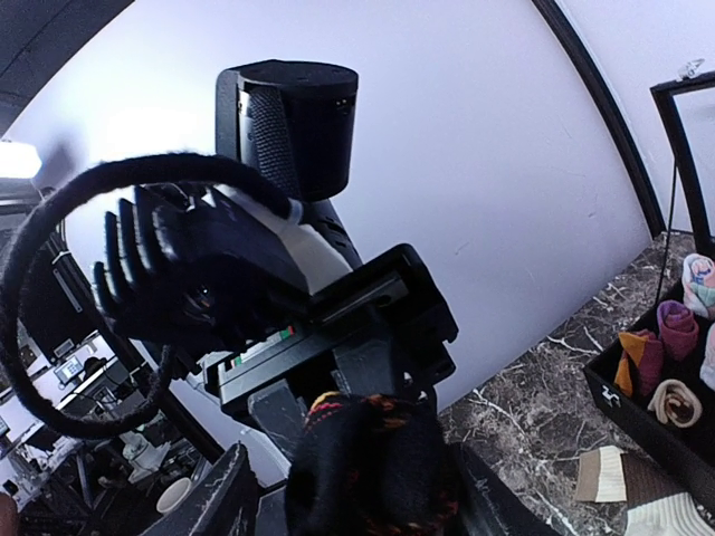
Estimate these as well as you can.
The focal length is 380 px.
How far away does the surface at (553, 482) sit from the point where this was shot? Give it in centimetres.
The camera is 36.1 centimeters from the surface at (553, 482).
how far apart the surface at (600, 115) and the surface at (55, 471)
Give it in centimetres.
The distance is about 411.5 centimeters.
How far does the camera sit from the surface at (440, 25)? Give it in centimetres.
About 56.0 centimeters from the camera.
